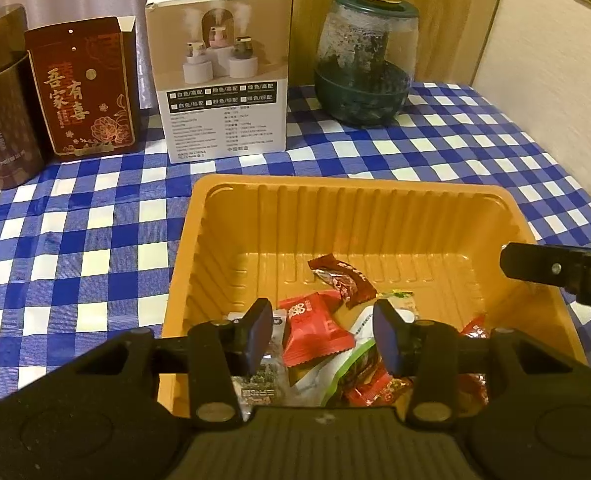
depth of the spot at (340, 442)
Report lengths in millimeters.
roughly 55 millimeters
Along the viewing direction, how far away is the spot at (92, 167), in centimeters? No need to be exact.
roughly 38 centimeters
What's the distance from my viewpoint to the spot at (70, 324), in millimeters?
roughly 256 millimeters
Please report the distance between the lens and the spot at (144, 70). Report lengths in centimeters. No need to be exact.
roughly 41 centimeters
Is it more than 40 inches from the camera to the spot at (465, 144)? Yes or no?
no
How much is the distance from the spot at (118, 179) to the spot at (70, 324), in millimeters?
roughly 179 millimeters
